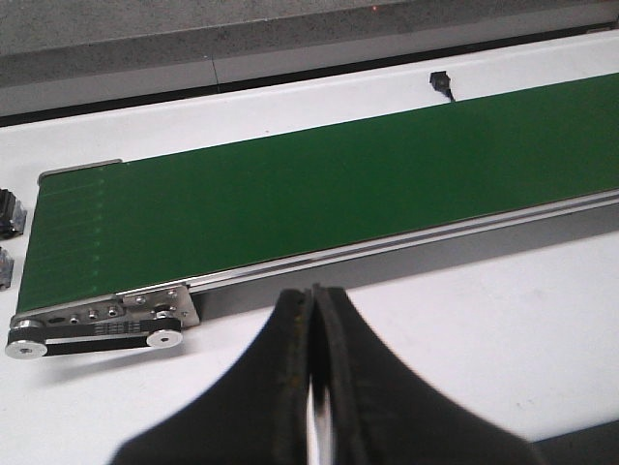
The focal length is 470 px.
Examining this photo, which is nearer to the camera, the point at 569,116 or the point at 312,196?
the point at 312,196

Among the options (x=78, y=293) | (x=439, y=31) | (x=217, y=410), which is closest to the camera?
(x=217, y=410)

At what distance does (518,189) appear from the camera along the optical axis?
1.387 feet

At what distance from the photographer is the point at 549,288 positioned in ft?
1.43

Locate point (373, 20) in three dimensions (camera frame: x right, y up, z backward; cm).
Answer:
(8.0, 23.9, -59.9)

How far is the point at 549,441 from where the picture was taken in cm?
35.5

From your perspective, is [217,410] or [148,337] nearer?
[217,410]

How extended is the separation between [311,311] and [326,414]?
0.02 meters

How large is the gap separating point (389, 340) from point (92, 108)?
1.576 feet

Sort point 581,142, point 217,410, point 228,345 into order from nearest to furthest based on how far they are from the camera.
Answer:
point 217,410
point 228,345
point 581,142

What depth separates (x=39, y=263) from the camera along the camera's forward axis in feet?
1.28

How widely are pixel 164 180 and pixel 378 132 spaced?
214 millimetres

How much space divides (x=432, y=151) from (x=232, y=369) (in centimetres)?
41.0

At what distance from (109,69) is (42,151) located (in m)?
0.13

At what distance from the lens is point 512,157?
1.473 ft

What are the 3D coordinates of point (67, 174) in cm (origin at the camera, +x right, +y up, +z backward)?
(-23.1, 3.4, -45.4)

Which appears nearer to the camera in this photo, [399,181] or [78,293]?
[78,293]

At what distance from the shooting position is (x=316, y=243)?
0.39m

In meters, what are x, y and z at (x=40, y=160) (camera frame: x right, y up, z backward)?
(-0.319, 0.060, -0.566)

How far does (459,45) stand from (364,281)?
0.40 metres

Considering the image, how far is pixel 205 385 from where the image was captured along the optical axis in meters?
0.39

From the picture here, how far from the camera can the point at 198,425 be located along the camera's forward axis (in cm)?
6.3

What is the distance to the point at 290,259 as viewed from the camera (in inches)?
15.24
